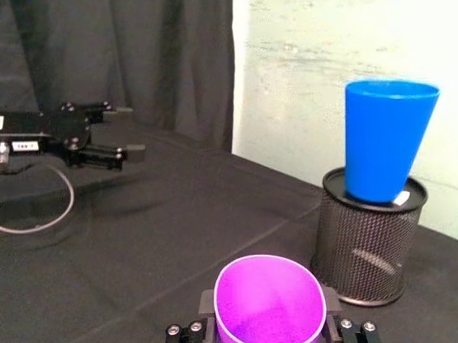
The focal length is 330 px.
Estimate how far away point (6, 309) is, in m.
0.264
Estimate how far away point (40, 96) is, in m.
0.700
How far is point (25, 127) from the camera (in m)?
0.317
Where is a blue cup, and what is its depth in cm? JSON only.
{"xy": [388, 112], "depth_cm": 20.8}
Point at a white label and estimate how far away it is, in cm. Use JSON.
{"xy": [19, 146], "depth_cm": 31.4}
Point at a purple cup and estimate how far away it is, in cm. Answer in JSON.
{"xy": [269, 298], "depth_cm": 17.1}
